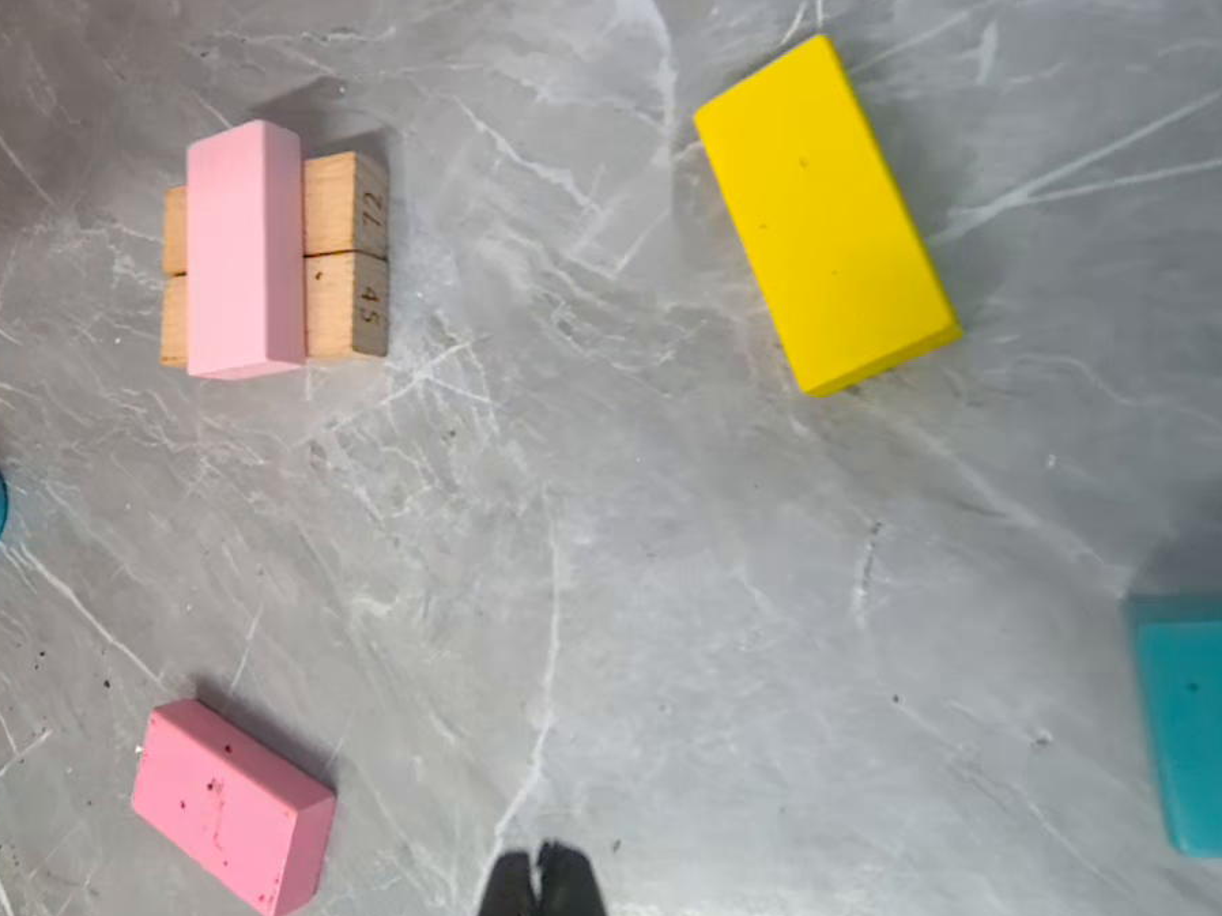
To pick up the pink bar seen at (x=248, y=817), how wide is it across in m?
0.033 meters wide.
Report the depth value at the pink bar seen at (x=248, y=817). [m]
About 0.239 meters from the camera.
